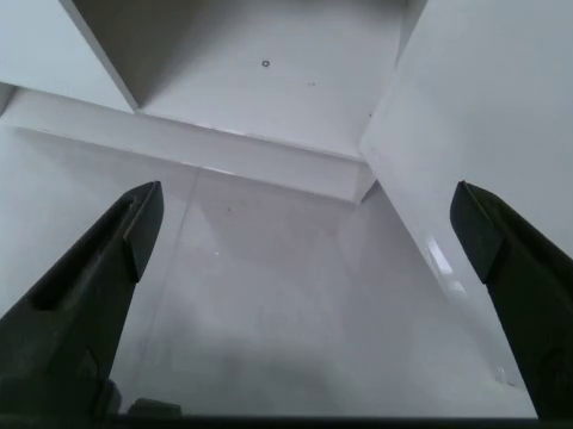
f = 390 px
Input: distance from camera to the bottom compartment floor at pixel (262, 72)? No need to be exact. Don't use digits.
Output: Forty-three centimetres
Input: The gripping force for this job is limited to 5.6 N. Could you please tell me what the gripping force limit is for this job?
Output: The gripping force limit is 5.6 N.
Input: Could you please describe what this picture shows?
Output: A black two-fingered gripper is open above a pale, shiny floor, facing a white cabinet with an open compartment.
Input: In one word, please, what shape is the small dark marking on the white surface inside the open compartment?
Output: Round
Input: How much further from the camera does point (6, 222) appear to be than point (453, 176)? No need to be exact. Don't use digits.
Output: Twenty-six centimetres
